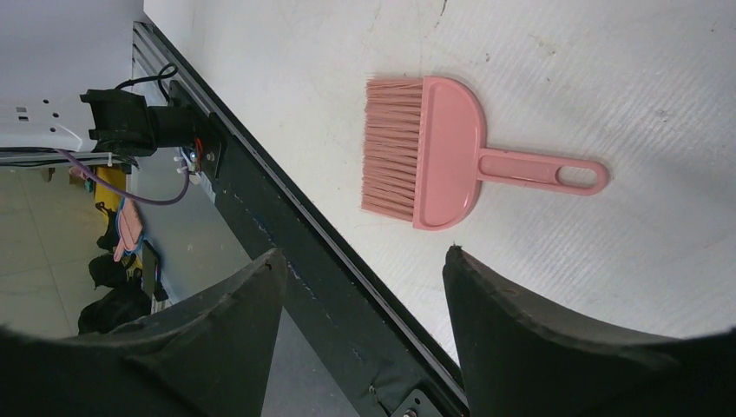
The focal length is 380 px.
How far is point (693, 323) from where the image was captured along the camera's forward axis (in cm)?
20.3

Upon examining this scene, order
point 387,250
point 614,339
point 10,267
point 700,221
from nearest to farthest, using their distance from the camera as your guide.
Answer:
point 614,339 → point 700,221 → point 387,250 → point 10,267

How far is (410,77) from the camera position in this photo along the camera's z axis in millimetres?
303

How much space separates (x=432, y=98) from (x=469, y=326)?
21.2 cm

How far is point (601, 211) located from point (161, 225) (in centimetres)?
83.0

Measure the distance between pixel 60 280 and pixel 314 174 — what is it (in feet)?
9.621

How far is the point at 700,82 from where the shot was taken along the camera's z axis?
185 millimetres

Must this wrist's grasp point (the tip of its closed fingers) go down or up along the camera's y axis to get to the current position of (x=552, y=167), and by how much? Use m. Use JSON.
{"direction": "up", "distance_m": 0.046}

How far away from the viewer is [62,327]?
2.307 m

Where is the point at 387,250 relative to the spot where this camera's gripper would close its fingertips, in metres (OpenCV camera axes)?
(0.019, 0.018, 0.202)

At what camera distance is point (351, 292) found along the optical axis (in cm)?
40.3

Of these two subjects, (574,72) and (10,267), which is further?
(10,267)

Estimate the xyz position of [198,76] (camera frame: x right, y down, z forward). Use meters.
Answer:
(-0.259, -0.206, 0.568)

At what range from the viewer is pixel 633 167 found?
210mm

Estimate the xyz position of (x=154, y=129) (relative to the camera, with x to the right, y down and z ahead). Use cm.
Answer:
(-31.3, -12.1, 54.3)

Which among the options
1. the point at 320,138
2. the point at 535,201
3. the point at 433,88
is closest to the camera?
the point at 535,201

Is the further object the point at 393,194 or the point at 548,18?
the point at 393,194

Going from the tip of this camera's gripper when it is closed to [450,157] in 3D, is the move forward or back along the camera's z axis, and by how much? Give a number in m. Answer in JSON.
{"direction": "forward", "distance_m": 0.134}

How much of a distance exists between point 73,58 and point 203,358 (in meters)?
0.875

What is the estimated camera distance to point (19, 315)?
225.4cm

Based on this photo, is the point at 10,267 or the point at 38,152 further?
the point at 10,267

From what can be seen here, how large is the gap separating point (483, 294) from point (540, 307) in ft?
0.048

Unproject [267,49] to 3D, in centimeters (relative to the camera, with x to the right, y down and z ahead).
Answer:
(-11.7, -18.7, 43.2)

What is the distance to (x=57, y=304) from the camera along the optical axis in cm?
238.3

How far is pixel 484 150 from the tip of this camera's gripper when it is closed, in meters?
0.154

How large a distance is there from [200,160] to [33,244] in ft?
9.444

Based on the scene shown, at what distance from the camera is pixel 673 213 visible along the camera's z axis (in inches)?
7.91
